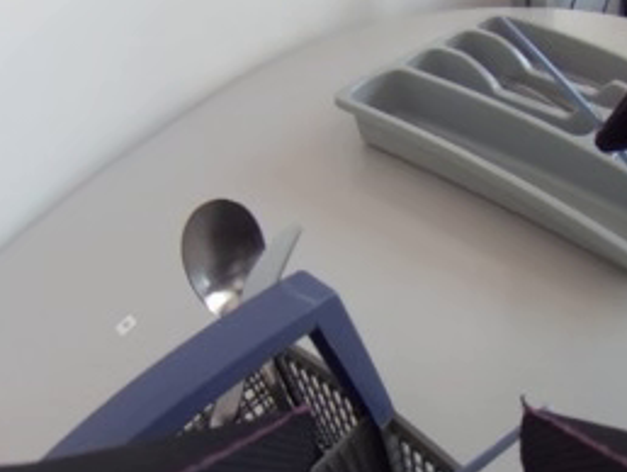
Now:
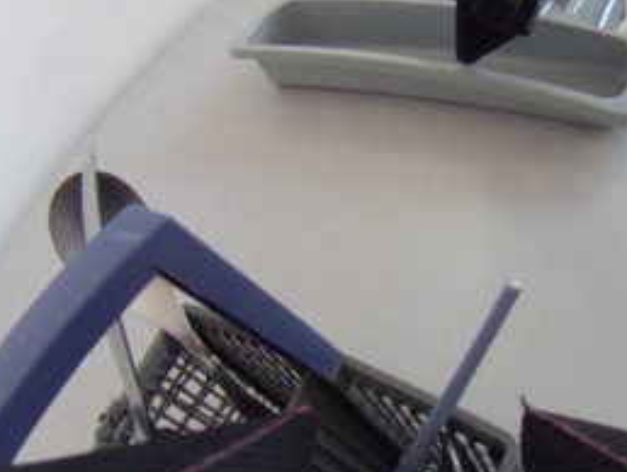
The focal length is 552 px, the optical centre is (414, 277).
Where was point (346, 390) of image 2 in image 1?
[386, 438]
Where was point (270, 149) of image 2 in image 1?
[346, 203]
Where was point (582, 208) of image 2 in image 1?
[601, 341]
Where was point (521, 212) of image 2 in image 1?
[549, 330]
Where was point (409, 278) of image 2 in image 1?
[441, 358]
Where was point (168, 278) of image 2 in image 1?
[322, 339]
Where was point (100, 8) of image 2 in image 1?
[220, 9]
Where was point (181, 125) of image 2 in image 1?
[266, 149]
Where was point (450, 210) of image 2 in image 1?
[491, 310]
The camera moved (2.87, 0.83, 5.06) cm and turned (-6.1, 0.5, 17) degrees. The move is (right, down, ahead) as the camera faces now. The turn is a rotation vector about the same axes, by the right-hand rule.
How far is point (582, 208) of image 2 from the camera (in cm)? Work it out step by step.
In image 1: (601, 341)
Lens distortion: too large to triangulate
Depth by eye: about 33.0 cm
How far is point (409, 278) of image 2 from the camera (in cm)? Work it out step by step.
In image 1: (441, 358)
Lens distortion: small
Without the rotation = (441, 358) rotated by (6.1, -0.5, -17) degrees = (450, 289)
Parallax in x = 450 - 409 = 41 px
Pixels from centre = 450 - 414 = 36 px
Depth = (focal length * move right - pixels from centre * move ahead) / parallax = (552 * 2.87 - 36 * 5.06) / 41 = (1584.24 - 182.16) / 41 = 1402.08 / 41 = 34.2 cm
